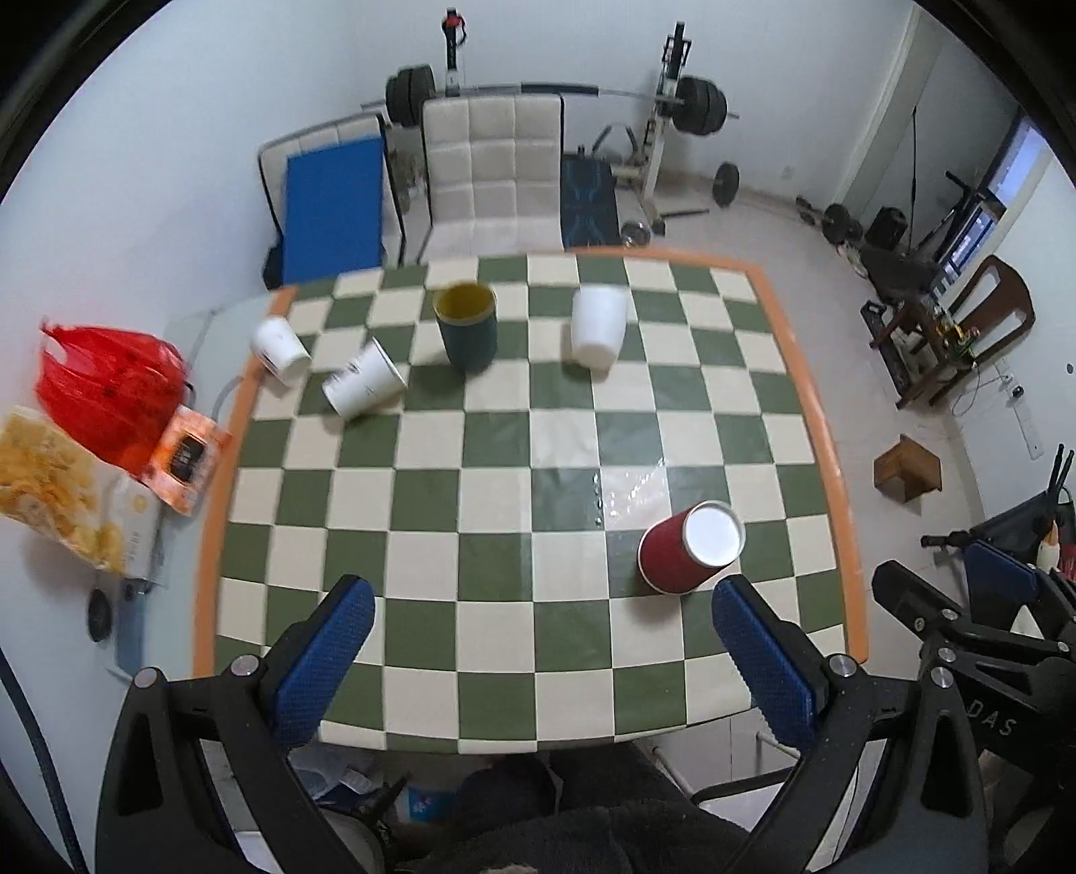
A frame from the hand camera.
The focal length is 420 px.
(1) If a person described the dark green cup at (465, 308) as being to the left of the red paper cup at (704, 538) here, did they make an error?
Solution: no
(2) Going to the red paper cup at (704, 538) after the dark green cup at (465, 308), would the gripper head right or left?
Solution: right
